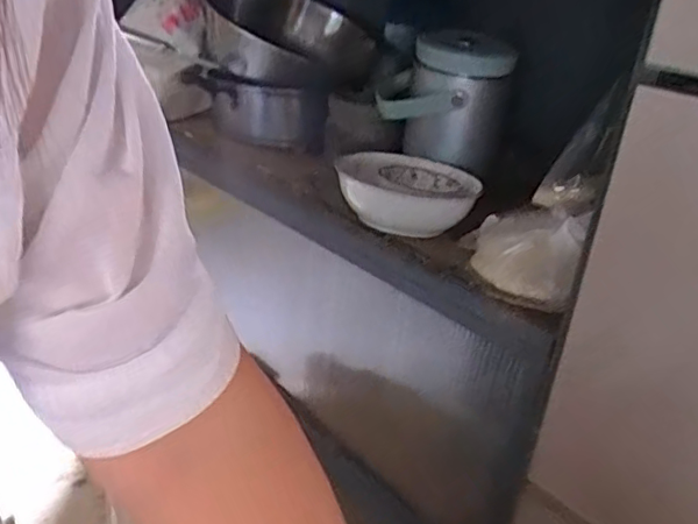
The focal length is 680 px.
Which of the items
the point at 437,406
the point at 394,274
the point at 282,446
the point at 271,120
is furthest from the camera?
the point at 271,120

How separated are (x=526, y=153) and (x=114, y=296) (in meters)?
0.688

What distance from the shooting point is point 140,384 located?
0.857ft

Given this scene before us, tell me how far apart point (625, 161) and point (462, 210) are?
367 millimetres

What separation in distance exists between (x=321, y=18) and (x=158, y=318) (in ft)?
3.113

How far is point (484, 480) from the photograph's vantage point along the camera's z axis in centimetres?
78.7

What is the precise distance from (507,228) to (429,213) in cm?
9.7

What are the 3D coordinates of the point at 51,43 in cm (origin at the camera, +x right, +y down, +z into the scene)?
(-9.8, -7.2, 22.5)

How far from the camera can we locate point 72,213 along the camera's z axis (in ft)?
0.763

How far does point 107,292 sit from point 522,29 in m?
0.807

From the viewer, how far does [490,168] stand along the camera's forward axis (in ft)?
3.001

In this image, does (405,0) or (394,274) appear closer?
(394,274)

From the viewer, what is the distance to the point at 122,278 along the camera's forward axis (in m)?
0.244

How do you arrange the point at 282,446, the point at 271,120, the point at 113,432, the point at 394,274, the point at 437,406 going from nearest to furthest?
the point at 113,432 → the point at 282,446 → the point at 394,274 → the point at 437,406 → the point at 271,120

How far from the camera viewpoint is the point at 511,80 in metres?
0.905

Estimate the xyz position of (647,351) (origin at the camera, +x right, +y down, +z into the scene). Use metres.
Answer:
(0.191, 0.057, 0.437)

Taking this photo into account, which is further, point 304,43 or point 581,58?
point 304,43

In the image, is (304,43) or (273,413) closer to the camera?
(273,413)

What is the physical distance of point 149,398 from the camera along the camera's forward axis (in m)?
0.265

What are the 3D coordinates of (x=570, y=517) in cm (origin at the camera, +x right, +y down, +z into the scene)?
(17.4, 20.1, 53.6)

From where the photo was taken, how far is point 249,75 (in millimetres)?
998

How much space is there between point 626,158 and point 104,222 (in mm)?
328

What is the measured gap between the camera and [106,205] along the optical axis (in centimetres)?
23.9
